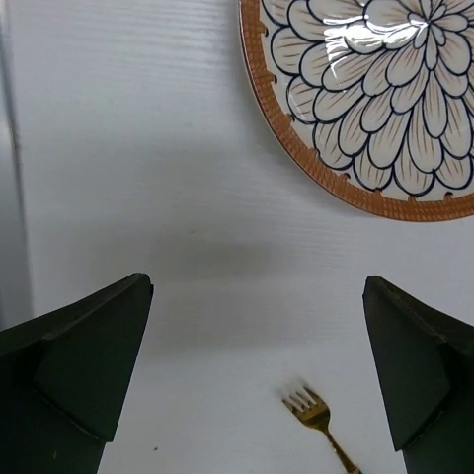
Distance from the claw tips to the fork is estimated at seventeen centimetres.
